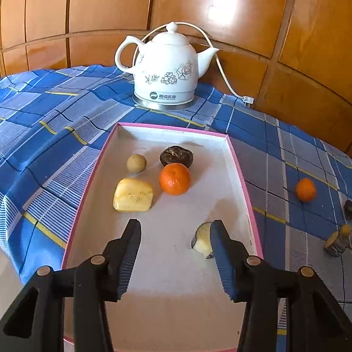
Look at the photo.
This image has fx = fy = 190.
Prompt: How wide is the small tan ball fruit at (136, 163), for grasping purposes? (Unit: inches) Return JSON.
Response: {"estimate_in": 1.1}

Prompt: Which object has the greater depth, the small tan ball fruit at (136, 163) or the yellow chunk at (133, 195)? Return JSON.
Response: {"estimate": "small tan ball fruit"}

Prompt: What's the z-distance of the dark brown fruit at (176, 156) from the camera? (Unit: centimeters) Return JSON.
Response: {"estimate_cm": 25.4}

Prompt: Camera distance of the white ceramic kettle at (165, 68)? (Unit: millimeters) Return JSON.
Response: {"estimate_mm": 334}

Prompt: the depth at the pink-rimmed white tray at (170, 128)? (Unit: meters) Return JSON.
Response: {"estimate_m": 0.297}

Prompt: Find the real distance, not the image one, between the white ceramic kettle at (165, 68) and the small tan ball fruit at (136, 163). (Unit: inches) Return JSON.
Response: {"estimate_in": 8.7}

